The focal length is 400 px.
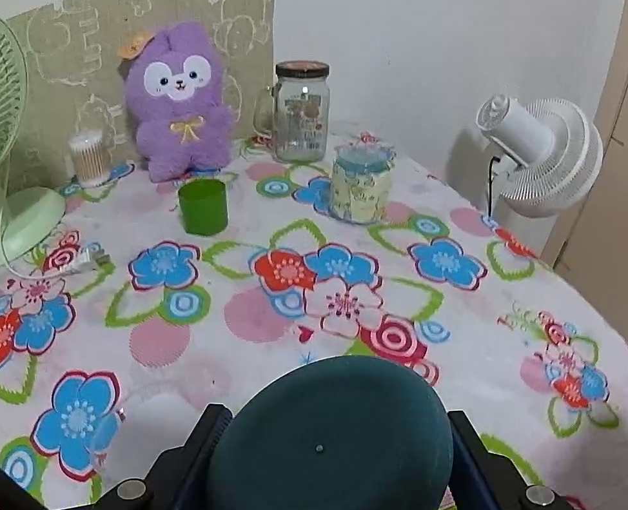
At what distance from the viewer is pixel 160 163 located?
497 millimetres

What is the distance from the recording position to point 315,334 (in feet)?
1.021

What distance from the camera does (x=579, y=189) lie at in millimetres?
640

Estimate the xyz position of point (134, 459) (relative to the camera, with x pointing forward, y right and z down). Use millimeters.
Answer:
(164, -92, 99)

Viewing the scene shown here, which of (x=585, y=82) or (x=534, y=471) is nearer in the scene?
(x=534, y=471)

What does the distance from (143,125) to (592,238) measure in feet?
4.335

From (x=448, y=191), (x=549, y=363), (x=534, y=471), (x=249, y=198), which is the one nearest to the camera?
(x=534, y=471)

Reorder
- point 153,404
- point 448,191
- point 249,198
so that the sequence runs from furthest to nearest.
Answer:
1. point 448,191
2. point 249,198
3. point 153,404

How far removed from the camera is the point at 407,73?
703 millimetres

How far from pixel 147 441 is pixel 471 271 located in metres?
0.335

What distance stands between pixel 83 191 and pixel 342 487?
57.0 cm

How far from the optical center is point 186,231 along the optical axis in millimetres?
418

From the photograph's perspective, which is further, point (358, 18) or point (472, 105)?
point (472, 105)

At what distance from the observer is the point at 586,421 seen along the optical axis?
244 mm

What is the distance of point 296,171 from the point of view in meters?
0.539

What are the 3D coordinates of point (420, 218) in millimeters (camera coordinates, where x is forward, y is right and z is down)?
(456, 125, -44)

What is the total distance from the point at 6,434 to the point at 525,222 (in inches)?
54.17

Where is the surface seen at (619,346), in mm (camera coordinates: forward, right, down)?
(306, 311, 82)

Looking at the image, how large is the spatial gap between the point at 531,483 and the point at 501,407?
0.065 m

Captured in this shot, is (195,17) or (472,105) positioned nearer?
(195,17)

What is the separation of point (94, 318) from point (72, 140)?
31.6 cm

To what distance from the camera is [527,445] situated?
0.232m

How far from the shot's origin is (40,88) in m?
0.430
